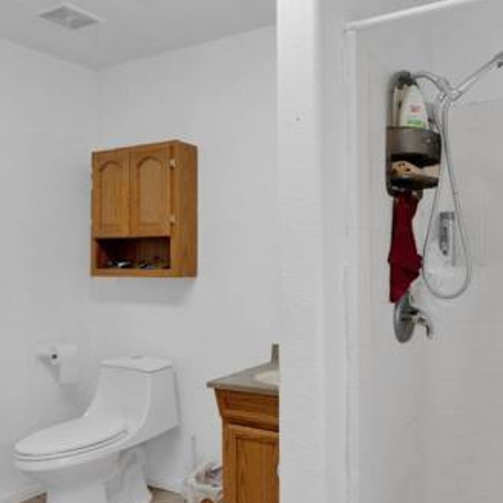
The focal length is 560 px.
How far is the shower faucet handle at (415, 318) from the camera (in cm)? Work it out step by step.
Edges: (409, 292), (409, 341)
True size ≈ 16.6 cm
Size in pixels = 341 - 292 = 49 px
Depth = focal length · true size / size in pixels = 560 · 16.6 / 49 = 189.7 cm
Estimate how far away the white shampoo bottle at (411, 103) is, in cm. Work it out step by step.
Edges: (414, 83), (414, 127)
True size ≈ 13.6 cm
Size in pixels = 127 - 83 = 44 px
Depth = focal length · true size / size in pixels = 560 · 13.6 / 44 = 173.1 cm
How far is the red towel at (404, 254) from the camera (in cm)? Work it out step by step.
Edges: (395, 191), (399, 301)
True size ≈ 35.1 cm
Size in pixels = √((399 - 395)² + (301 - 191)²) = 110 px
Depth = focal length · true size / size in pixels = 560 · 35.1 / 110 = 178.7 cm
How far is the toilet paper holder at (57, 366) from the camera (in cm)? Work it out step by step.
Edges: (36, 357), (77, 357)
True size ≈ 22.1 cm
Size in pixels = 77 - 36 = 41 px
Depth = focal length · true size / size in pixels = 560 · 22.1 / 41 = 301.9 cm
